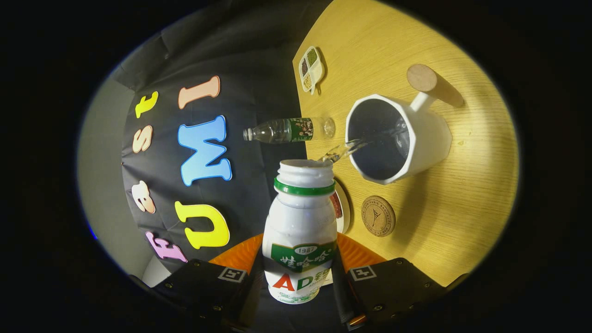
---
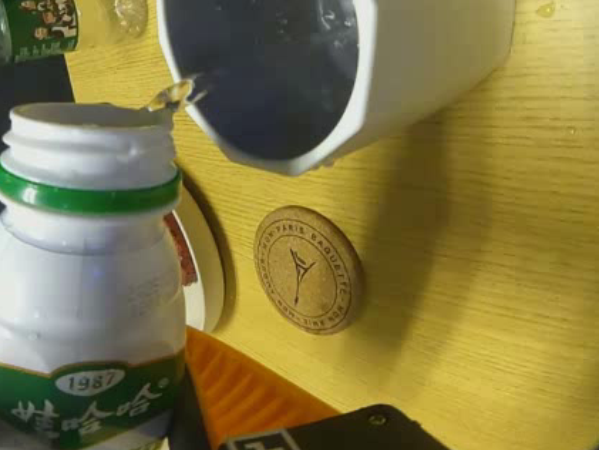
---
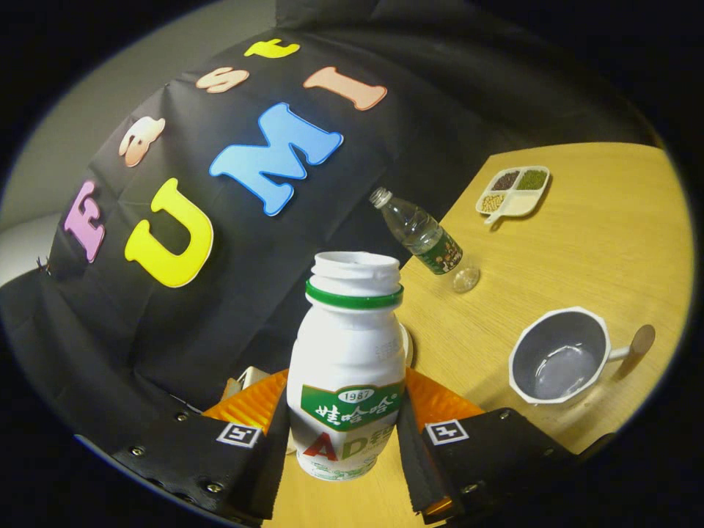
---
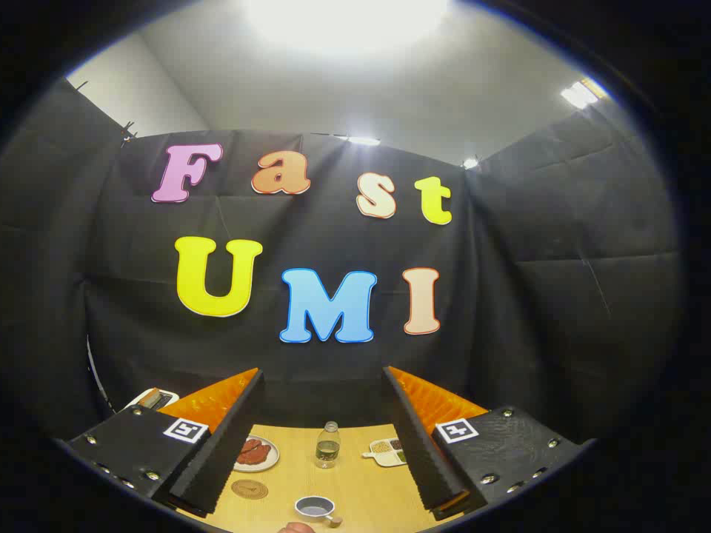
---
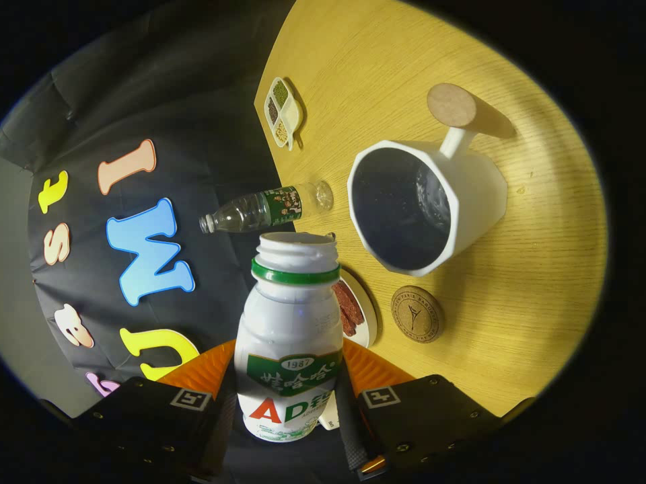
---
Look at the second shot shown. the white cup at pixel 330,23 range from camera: 6 inches
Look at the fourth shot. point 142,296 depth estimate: 24 inches
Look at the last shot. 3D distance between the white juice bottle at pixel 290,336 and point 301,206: 11 inches
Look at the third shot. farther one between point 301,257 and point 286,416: Point 301,257
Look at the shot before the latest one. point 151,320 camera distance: 24 inches
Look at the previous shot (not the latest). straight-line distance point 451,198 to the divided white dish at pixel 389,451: 45 inches
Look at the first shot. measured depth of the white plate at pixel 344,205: 13 inches
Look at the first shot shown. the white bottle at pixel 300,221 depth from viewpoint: 4 inches
